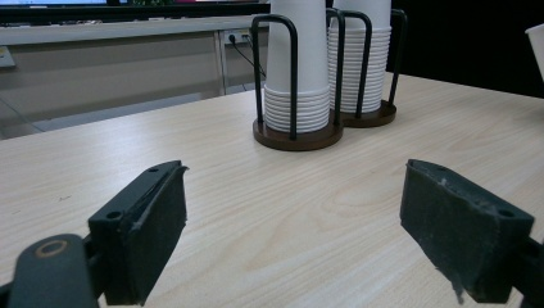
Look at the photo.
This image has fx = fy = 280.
Q: Which is at less depth: the surface at (x=130, y=222) or the cup holder @ (x=298, y=136)?
A: the surface at (x=130, y=222)
Q: Please compare the surface at (x=420, y=267) and the surface at (x=95, y=136) and say which is nearer to the camera.
A: the surface at (x=420, y=267)
Q: What distance separates the surface at (x=14, y=140) from the camera?
A: 33.7 cm
